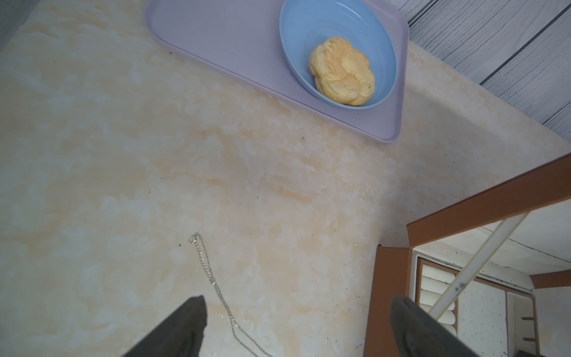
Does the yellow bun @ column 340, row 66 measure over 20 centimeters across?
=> no
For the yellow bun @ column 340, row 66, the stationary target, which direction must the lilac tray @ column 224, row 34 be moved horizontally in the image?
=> right
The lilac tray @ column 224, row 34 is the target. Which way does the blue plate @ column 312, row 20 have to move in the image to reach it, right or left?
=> left
